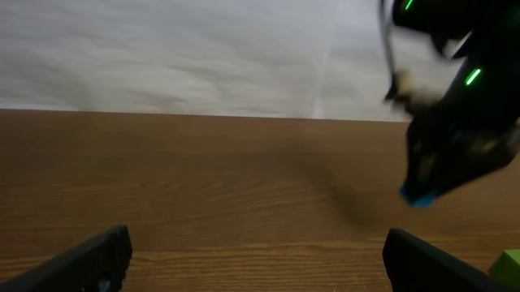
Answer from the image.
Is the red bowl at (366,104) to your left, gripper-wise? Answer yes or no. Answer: not in the image
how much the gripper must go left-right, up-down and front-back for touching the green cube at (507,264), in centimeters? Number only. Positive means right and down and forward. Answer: [26.9, 16.9, 14.6]
